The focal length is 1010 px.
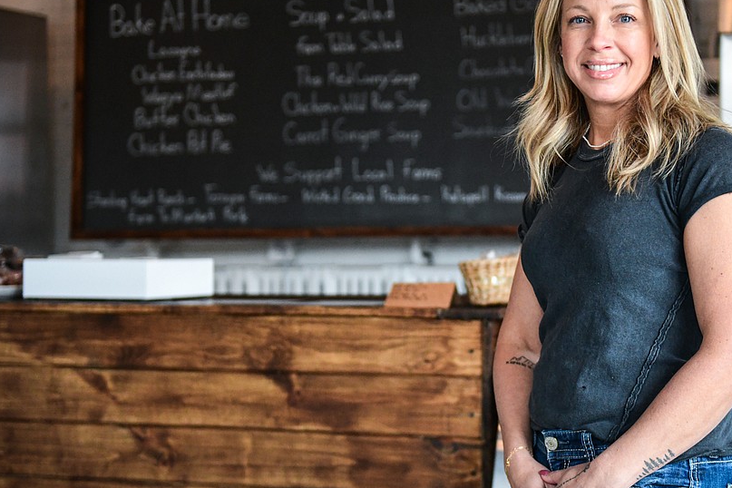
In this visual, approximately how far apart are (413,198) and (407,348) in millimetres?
1346

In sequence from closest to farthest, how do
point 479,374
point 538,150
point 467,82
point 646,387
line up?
point 646,387 < point 538,150 < point 479,374 < point 467,82

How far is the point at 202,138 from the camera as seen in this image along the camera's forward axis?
400 centimetres

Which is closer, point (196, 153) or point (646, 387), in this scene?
point (646, 387)

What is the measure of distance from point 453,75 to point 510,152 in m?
0.37

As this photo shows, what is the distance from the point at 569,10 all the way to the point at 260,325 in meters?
1.43

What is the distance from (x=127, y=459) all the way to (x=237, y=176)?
150cm

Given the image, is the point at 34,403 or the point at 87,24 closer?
the point at 34,403

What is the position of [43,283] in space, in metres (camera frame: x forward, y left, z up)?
(2.85, 0.90, -0.11)

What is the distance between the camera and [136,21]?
410 cm

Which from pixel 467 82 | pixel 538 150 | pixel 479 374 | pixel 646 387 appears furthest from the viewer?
pixel 467 82

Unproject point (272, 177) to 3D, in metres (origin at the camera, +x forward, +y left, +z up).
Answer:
(3.90, 0.36, 0.26)

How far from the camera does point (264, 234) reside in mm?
3892

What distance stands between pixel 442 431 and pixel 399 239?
1610 mm

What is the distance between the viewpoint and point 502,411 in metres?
1.55

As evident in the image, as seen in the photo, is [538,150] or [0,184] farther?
[0,184]

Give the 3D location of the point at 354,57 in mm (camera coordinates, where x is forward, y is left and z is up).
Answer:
(3829, 45, 711)

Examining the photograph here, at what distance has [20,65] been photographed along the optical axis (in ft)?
13.9

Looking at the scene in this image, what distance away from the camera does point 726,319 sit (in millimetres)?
1190

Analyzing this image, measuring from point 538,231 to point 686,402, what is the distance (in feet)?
1.11

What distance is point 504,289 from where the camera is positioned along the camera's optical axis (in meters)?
2.50

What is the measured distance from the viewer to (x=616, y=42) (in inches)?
52.1

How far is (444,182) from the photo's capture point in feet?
12.1
